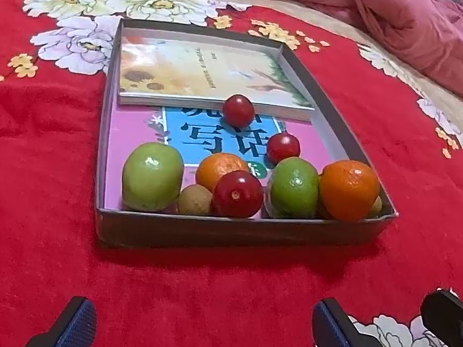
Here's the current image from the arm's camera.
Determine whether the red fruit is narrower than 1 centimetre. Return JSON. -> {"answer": false}
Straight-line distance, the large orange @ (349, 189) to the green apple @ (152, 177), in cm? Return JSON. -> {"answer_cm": 12.3}
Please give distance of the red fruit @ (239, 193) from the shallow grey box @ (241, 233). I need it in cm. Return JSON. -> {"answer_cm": 2.9}
